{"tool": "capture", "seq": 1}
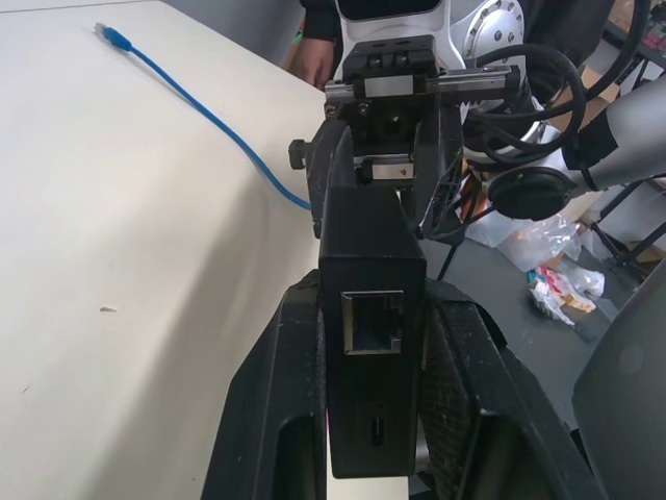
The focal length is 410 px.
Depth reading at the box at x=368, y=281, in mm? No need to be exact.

approximately 78 millimetres

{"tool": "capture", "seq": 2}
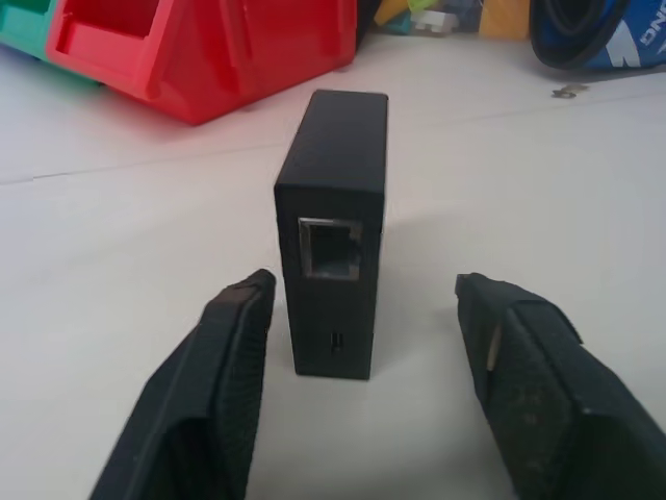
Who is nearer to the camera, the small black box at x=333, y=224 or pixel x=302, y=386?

the small black box at x=333, y=224

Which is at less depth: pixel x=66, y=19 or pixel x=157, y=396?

pixel x=157, y=396

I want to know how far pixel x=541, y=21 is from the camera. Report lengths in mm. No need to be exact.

approximately 249 millimetres

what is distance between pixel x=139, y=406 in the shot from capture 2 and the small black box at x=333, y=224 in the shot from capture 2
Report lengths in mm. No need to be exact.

approximately 45 millimetres

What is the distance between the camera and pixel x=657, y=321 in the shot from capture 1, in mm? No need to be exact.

approximately 284 millimetres

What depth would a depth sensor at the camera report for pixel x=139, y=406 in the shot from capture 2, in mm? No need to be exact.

approximately 64 millimetres

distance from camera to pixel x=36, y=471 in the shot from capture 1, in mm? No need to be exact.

approximately 137 millimetres

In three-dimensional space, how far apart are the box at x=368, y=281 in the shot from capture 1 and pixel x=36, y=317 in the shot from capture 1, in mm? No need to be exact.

approximately 168 millimetres

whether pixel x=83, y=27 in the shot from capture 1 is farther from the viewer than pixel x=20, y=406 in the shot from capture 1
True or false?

true

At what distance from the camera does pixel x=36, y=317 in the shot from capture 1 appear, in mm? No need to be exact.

approximately 174 millimetres

